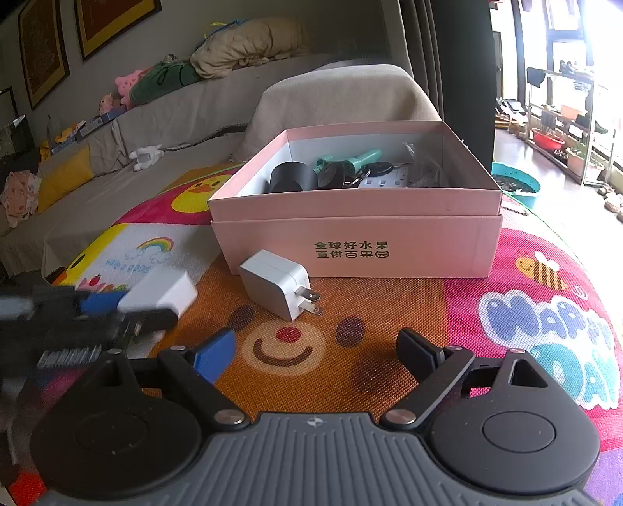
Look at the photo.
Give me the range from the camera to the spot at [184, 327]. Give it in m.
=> It's roughly 0.194 metres from the lens.
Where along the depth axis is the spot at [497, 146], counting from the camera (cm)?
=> That's 194.5 centimetres.
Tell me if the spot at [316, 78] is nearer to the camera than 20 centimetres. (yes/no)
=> No.
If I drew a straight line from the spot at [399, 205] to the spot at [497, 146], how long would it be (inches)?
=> Approximately 98.5 inches.
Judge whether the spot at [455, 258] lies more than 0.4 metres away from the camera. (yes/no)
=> No.
